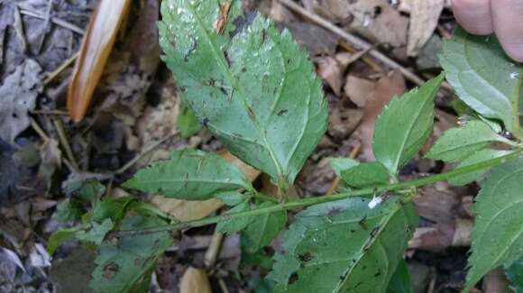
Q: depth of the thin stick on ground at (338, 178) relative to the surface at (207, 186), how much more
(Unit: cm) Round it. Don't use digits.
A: eight centimetres
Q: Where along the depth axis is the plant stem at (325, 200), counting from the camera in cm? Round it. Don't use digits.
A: twenty-nine centimetres
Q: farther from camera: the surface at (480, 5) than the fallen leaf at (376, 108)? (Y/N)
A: N
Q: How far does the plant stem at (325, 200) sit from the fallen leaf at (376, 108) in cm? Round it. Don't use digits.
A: eleven centimetres
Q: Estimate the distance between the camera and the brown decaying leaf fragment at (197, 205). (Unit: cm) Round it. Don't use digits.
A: thirty-eight centimetres
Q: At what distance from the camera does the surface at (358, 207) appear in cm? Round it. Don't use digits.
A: thirty centimetres
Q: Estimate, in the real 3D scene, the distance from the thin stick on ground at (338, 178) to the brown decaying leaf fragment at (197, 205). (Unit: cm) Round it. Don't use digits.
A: seven centimetres
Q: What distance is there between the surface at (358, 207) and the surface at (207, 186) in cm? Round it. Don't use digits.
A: five centimetres
